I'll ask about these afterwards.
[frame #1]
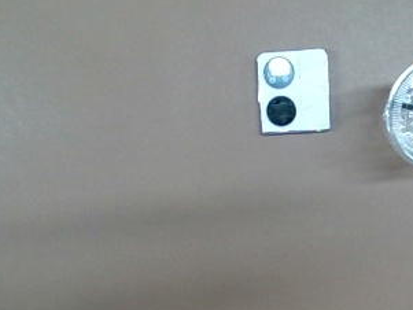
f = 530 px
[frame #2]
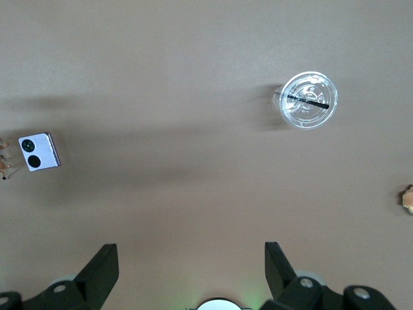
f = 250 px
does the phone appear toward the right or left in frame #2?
Left
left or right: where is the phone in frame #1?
Right
